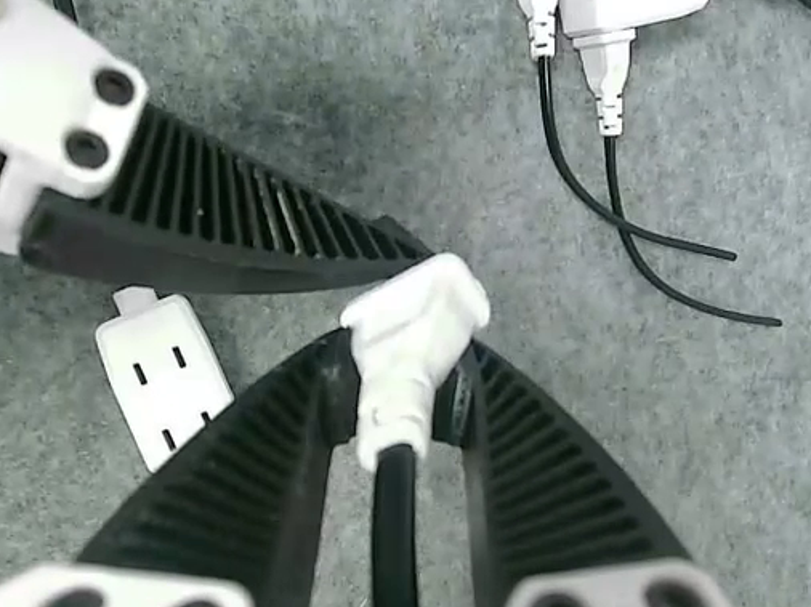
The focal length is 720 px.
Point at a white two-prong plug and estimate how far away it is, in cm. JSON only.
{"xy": [407, 327], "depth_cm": 12.1}
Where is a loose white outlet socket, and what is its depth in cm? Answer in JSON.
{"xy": [162, 378], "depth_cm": 22.9}
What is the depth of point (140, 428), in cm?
22.7
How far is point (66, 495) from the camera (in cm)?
23.7
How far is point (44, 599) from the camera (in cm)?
6.9
